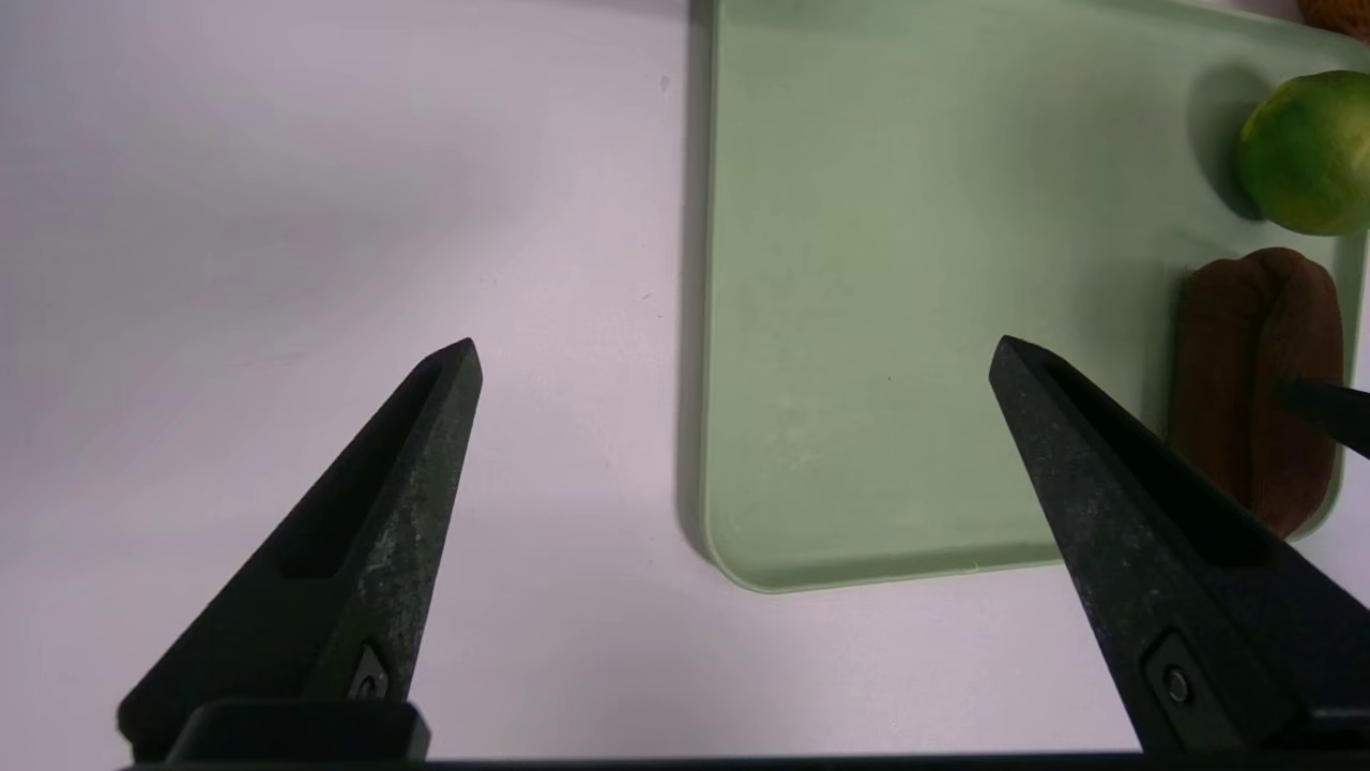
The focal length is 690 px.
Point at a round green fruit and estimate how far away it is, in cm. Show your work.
Location: (1309, 151)
Endpoints: (1303, 76), (1303, 233)
Size in the image = 233 - 76 = 157 px
True size: about 7.3 cm
Depth = focal length * true size / size in the image = 690 * 7.3 / 157 = 32.1 cm
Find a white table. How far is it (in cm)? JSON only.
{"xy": [269, 213], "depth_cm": 22.8}
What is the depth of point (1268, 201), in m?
0.334
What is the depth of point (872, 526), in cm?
30.4
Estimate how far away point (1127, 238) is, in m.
0.334
